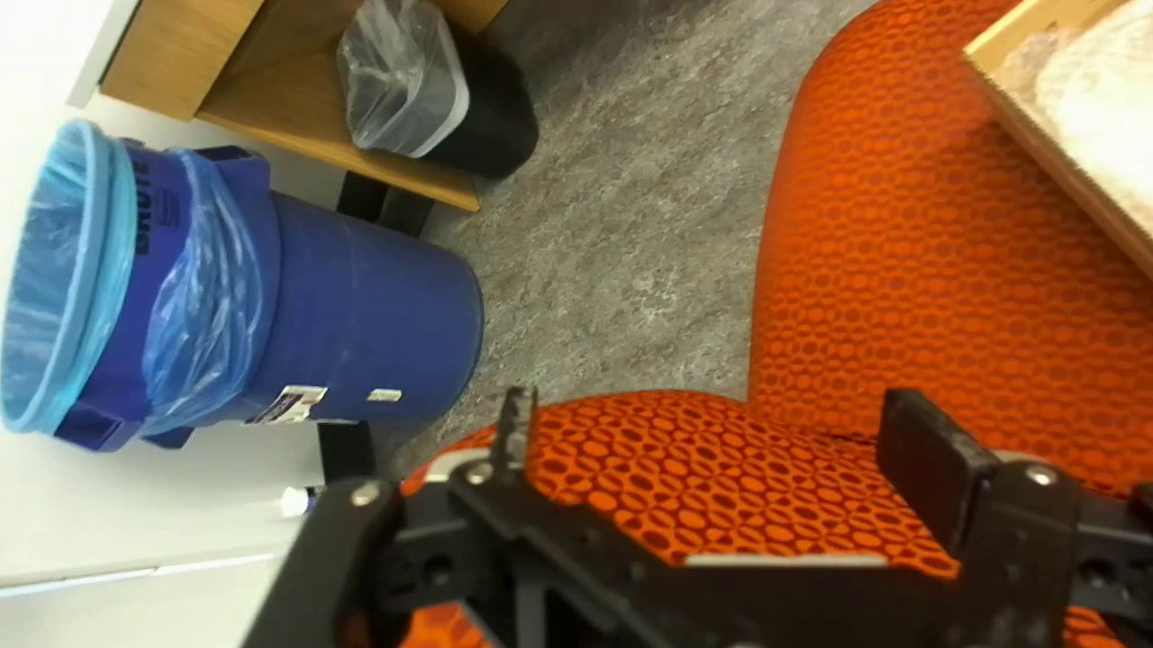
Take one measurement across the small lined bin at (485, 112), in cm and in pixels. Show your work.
Real size ≈ 43.8 cm
Edge pixels: (337, 62), (532, 106)
Apparent size = √((532 − 337)² + (106 − 62)²) = 200 px
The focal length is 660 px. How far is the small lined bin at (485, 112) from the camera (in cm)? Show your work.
Depth = focal length × real size / apparent size = 660 × 43.8 / 200 = 144.5 cm
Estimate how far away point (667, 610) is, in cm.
7.6
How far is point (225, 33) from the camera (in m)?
1.050
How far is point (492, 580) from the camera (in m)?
0.117
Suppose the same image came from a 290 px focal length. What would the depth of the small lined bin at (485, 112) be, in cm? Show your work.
Depth = focal length × real size / apparent size = 290 × 43.8 / 200 = 63.5 cm
